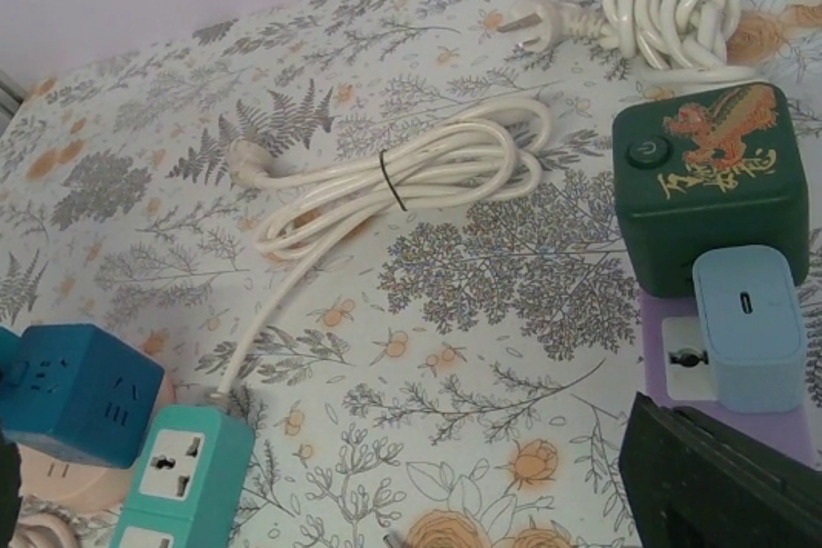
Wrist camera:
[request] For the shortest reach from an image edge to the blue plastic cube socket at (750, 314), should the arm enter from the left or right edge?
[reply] Right.
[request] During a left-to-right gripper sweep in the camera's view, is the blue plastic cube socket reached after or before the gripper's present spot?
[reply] After.
